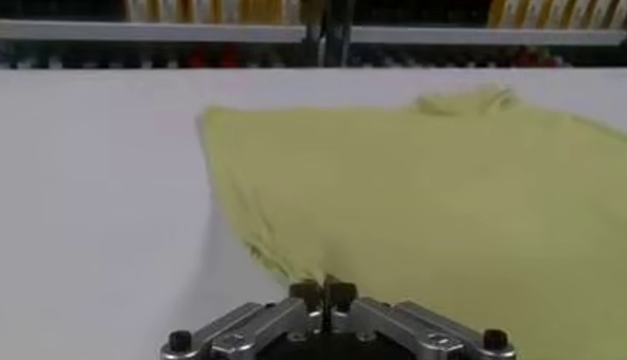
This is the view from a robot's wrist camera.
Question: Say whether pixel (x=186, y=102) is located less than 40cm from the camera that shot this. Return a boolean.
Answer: False

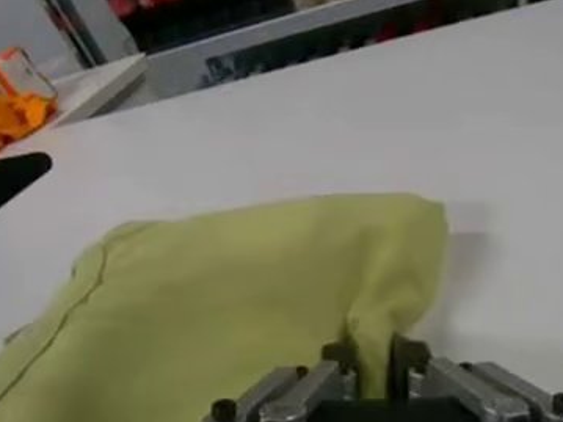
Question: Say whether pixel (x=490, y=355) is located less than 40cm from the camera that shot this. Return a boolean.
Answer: True

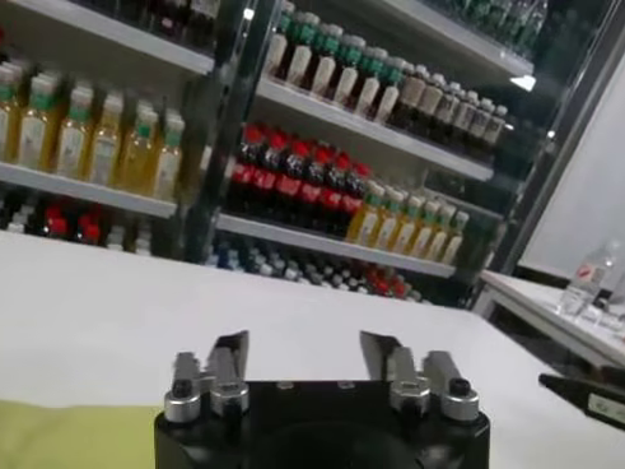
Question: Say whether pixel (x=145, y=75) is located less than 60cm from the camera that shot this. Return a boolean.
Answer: False

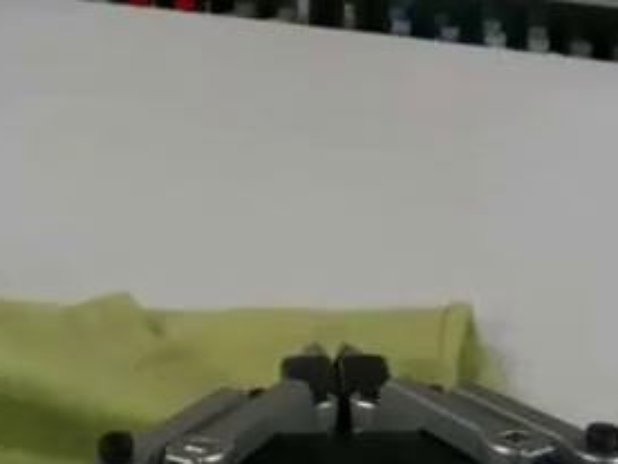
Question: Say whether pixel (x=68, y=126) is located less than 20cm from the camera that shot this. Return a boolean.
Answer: False

